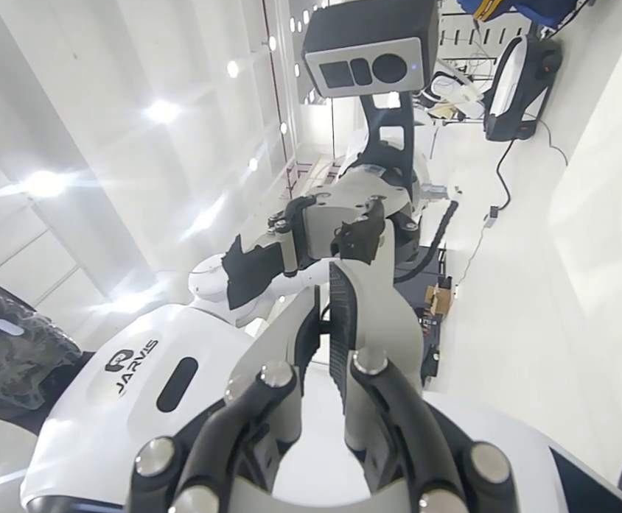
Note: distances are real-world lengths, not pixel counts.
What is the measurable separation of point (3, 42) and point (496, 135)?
4.51 m

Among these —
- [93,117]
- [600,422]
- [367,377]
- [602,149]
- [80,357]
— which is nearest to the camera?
[367,377]

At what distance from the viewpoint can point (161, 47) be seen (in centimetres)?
471.3

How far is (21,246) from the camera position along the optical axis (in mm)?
3619

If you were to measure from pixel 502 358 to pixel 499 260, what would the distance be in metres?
0.94

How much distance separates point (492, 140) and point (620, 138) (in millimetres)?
2612

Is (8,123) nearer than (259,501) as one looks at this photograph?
No

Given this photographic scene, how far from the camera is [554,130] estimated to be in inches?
87.12

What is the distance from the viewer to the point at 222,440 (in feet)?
0.23

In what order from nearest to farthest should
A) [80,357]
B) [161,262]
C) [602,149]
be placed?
[602,149] → [80,357] → [161,262]

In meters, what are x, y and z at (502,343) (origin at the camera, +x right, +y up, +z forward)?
(1.504, -0.692, 2.466)

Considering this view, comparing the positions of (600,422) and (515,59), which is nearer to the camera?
(600,422)

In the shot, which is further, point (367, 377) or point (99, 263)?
point (99, 263)

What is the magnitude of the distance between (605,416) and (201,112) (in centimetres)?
586.1

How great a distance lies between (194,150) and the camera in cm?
538.5

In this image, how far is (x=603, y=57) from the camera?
176.2 centimetres

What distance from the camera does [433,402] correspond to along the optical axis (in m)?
0.42

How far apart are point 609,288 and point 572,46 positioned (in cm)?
262.7

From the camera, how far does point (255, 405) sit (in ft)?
0.26

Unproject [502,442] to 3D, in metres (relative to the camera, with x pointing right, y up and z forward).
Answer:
(0.234, -0.228, 0.372)

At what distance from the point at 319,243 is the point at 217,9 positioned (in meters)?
6.63

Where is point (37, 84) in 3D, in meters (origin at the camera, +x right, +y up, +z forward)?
(-2.772, 1.727, 3.617)

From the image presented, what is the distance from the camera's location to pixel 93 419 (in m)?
0.36
